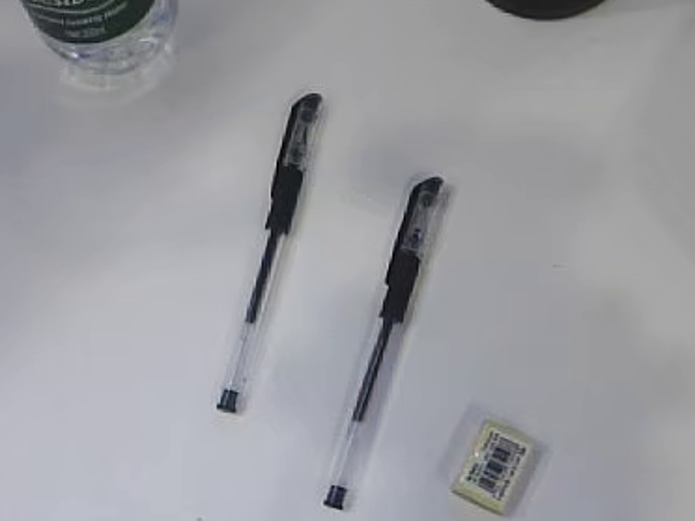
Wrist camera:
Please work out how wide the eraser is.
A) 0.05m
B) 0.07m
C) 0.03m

C

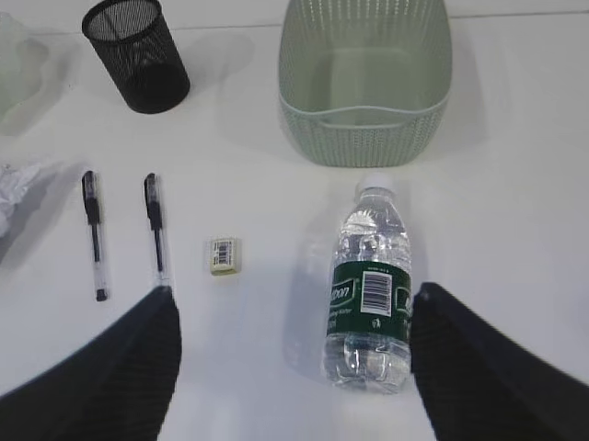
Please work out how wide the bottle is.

0.06m

